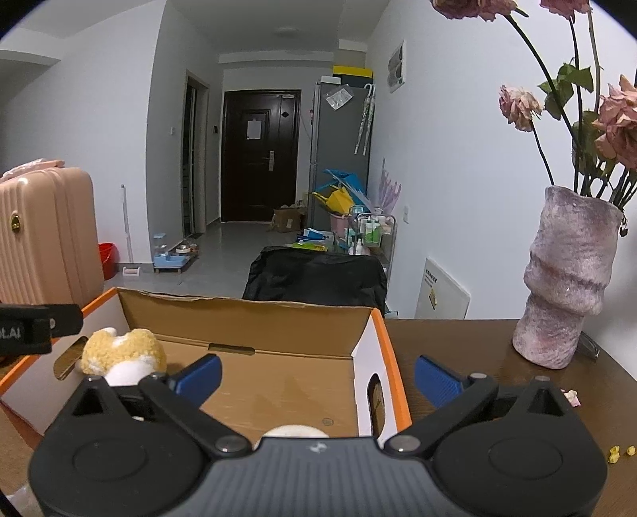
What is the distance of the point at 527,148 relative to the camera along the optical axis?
59.0 centimetres

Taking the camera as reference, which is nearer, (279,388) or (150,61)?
(279,388)

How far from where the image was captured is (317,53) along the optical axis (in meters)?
3.292

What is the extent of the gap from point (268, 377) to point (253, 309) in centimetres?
7.6

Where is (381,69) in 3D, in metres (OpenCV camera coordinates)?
(0.538, -1.895, 2.031)

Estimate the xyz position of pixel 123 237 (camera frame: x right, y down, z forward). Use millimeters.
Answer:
(-1835, -470, 2318)

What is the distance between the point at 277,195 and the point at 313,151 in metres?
1.969

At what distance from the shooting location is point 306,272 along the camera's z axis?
1.087m

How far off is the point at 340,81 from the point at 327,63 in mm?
1735

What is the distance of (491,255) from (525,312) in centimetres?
52.8

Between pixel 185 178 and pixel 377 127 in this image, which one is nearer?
pixel 377 127

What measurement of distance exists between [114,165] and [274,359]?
107.71 inches

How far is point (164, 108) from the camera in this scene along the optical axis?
216.6cm

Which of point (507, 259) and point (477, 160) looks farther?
point (477, 160)

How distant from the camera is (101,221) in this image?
2223 mm

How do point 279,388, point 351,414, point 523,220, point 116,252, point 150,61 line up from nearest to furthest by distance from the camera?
point 351,414
point 279,388
point 523,220
point 150,61
point 116,252

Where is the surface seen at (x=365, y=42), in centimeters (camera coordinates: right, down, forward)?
(53.5, -285.1, 254.7)

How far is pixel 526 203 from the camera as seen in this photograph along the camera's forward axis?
2.072ft

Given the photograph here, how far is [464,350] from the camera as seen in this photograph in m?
0.366

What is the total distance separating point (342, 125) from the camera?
8.119 feet

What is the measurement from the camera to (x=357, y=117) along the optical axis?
244.4 centimetres

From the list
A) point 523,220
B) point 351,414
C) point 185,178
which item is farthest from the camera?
point 185,178

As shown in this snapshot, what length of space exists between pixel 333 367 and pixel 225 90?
4.751 metres
